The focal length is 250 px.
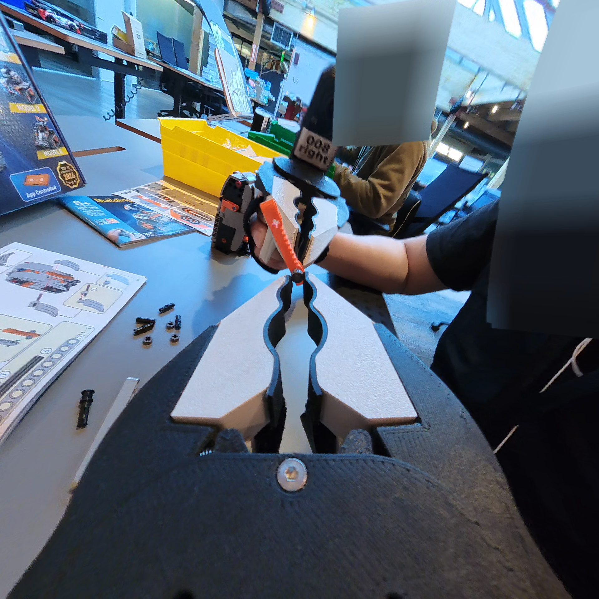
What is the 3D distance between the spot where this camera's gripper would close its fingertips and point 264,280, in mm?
228

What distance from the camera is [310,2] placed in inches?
191.15

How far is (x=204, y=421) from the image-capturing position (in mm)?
64

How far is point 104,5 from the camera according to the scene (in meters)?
4.047

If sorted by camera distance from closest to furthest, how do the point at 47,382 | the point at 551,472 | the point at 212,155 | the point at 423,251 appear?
the point at 47,382 → the point at 551,472 → the point at 423,251 → the point at 212,155

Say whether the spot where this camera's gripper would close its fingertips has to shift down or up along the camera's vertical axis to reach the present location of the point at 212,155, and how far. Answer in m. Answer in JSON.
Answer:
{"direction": "up", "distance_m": 0.270}

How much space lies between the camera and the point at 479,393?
26.5cm

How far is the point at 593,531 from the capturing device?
17.5 centimetres

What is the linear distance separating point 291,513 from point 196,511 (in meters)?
0.017

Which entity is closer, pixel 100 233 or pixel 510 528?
pixel 510 528

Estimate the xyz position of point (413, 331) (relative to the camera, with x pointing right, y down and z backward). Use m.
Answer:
(0.840, 0.235, -1.846)

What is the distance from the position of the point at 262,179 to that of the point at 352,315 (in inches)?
6.24

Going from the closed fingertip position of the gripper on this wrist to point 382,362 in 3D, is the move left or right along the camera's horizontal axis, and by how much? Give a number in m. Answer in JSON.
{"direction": "right", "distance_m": 0.027}

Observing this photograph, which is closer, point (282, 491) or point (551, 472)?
point (282, 491)

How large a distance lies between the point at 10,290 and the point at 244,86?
150.8cm

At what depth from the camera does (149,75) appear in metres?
2.484

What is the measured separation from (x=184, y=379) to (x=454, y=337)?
34.8cm

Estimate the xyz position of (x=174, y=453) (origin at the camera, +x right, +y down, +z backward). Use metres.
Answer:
(-0.028, 0.035, -0.057)

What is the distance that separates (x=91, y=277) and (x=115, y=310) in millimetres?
54

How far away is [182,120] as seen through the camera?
55.0 centimetres

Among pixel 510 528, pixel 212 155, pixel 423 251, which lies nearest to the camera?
pixel 510 528

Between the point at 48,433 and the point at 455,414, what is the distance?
0.223 metres

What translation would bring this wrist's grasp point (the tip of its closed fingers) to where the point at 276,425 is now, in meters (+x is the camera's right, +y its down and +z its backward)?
(-0.017, 0.114, -0.047)

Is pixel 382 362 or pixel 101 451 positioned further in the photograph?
pixel 382 362

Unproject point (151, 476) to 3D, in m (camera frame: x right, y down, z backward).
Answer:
(-0.031, 0.038, -0.054)

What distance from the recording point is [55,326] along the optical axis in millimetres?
205

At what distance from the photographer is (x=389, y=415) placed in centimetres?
6.5
